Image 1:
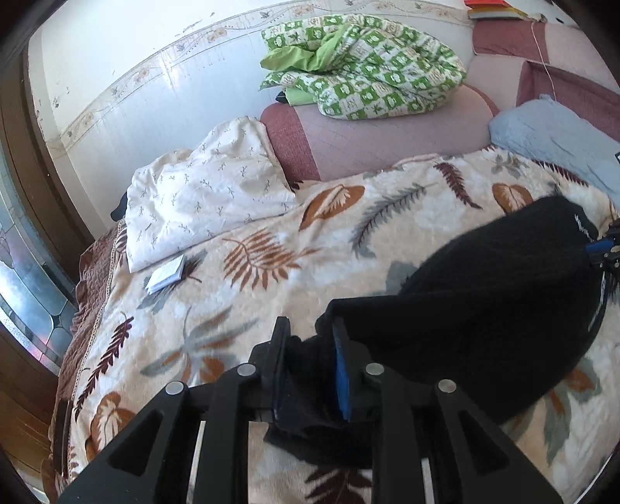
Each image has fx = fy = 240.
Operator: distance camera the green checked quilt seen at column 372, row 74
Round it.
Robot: Measured from the camera, the green checked quilt seen at column 372, row 74 is 16 inches away.
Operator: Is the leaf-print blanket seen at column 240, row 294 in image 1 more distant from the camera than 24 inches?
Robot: No.
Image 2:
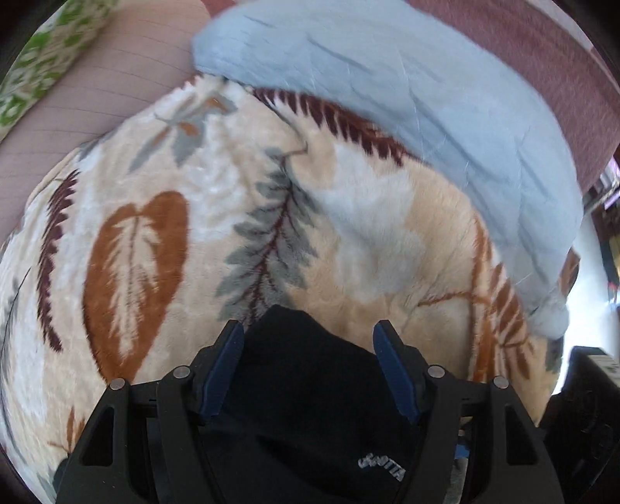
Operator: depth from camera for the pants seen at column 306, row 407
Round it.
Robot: Seen from the camera, the pants seen at column 306, row 407 lie at a depth of 4 inches.
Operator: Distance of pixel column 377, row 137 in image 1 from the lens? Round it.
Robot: Pixel column 377, row 137 in image 1 is at a depth of 20 inches.
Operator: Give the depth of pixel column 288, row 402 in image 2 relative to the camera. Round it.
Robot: From where the picture was taken, pixel column 288, row 402 in image 2 is about 4 inches away.
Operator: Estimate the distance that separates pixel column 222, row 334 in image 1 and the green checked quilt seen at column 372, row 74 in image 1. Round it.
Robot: The distance from pixel column 222, row 334 in image 1 to the green checked quilt seen at column 372, row 74 in image 1 is 23 inches.
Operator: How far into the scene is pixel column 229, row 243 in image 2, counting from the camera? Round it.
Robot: Pixel column 229, row 243 in image 2 appears at a camera distance of 7 inches.
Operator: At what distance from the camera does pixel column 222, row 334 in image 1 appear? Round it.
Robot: The depth of pixel column 222, row 334 in image 1 is 10 inches.
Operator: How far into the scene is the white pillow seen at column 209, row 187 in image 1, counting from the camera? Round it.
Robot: Measured from the camera, the white pillow seen at column 209, row 187 in image 1 is 16 inches away.
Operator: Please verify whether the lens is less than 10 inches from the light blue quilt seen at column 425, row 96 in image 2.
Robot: Yes.
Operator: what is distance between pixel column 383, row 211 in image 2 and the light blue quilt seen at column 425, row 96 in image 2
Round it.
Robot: Between pixel column 383, row 211 in image 2 and the light blue quilt seen at column 425, row 96 in image 2, the distance is 4 inches.
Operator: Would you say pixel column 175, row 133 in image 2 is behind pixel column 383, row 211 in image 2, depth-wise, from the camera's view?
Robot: Yes.
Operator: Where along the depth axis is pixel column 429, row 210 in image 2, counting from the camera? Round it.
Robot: The distance from the camera to pixel column 429, row 210 in image 2 comes out to 5 inches.
